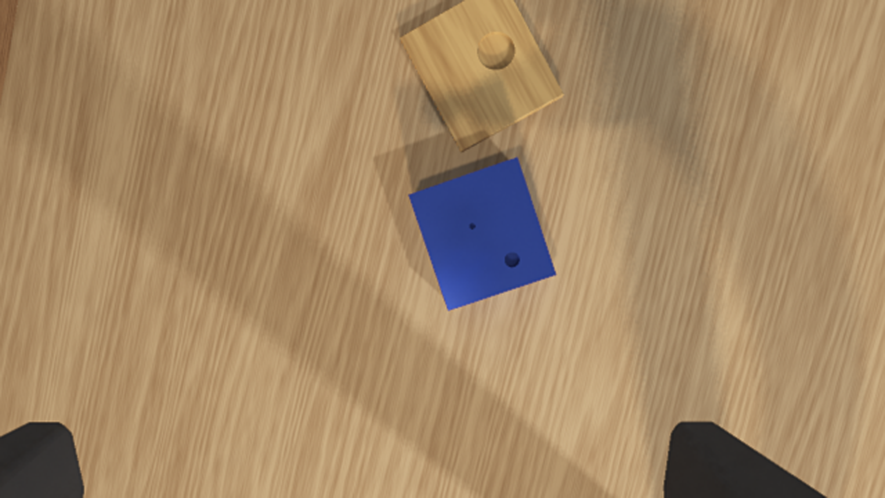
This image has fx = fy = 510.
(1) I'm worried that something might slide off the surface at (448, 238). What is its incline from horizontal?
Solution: 0°
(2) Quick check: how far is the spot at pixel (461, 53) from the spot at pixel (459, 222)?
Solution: 118 millimeters
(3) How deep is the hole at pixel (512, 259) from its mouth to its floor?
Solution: 13 millimeters
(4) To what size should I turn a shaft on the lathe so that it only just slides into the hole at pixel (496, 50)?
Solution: 26 millimeters
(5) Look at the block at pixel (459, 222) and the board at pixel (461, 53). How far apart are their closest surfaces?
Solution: 18 millimeters
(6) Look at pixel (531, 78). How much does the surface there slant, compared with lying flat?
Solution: 0°
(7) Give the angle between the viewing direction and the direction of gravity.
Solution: 4°
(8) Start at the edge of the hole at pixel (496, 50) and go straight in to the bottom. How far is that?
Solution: 5 millimeters
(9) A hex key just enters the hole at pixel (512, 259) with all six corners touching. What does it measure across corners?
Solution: 10 millimeters
